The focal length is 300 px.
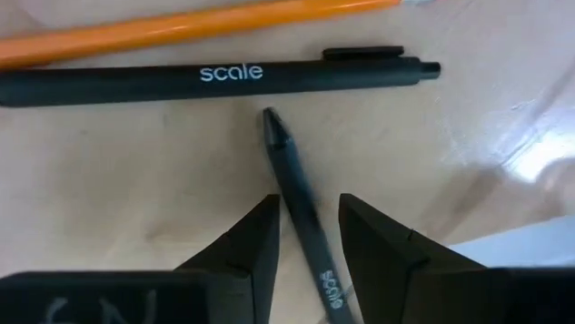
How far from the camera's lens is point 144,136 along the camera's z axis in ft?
0.32

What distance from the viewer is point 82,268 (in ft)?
0.34

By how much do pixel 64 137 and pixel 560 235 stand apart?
221 mm

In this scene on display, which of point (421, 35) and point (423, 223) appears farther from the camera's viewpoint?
point (423, 223)

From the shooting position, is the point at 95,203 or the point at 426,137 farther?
the point at 426,137

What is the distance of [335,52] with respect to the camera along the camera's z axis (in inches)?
3.95

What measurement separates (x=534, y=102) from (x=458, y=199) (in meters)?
0.05

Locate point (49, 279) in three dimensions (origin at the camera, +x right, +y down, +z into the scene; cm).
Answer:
(-2.7, 1.3, 3.3)

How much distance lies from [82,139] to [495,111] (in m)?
0.16

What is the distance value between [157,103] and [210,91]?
18 mm

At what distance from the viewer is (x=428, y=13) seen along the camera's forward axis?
0.11 metres

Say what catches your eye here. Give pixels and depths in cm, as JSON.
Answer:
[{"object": "black pen", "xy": [291, 175], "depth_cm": 10.6}]

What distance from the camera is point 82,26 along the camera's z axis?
0.08 m

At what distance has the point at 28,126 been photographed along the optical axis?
0.290ft

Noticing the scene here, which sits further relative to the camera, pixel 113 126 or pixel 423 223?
pixel 423 223

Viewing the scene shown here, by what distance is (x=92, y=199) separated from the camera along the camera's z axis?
0.320 feet

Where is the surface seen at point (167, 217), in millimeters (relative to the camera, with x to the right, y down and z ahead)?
(-43, 19, 105)

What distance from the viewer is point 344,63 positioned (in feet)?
0.33
